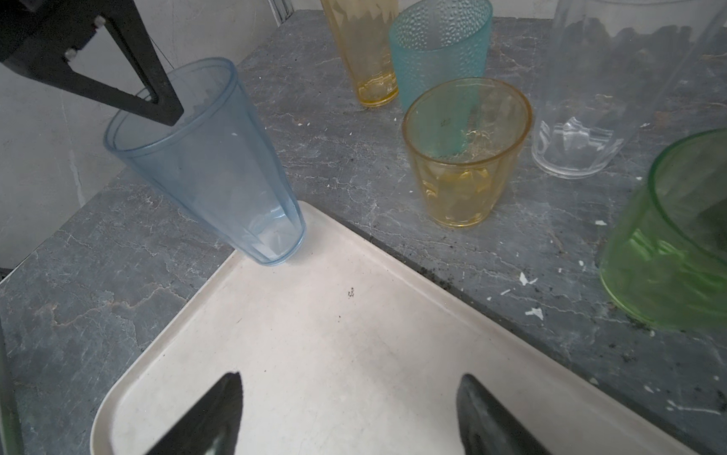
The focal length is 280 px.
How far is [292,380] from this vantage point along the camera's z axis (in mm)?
226

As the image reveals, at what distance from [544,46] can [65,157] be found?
29.55 inches

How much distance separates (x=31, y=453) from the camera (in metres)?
0.249

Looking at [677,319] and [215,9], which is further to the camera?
[215,9]

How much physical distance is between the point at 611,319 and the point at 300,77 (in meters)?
0.478

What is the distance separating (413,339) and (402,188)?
142mm

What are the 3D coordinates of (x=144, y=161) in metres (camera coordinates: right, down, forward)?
(-0.109, -0.031, 0.134)

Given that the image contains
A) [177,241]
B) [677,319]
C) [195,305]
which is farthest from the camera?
[177,241]

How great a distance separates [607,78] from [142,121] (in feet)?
0.979

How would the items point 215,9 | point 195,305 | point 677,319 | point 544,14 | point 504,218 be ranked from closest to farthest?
point 677,319, point 504,218, point 195,305, point 544,14, point 215,9

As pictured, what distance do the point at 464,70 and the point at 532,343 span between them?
0.195m

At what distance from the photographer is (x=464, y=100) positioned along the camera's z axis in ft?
0.743

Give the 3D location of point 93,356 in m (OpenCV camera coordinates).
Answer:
(-0.289, 0.129, 0.287)

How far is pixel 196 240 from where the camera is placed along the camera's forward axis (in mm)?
334

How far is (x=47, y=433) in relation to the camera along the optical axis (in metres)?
0.255

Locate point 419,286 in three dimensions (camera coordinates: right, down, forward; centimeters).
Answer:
(4.5, 4.5, 23.7)

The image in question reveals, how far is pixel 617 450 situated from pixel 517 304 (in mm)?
86

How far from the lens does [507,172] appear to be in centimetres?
20.0

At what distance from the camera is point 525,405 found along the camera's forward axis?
0.185m

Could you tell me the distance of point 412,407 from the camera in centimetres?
19.9

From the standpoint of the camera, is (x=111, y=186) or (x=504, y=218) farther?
(x=111, y=186)

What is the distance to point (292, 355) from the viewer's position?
0.235m

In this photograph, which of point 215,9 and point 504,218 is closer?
point 504,218
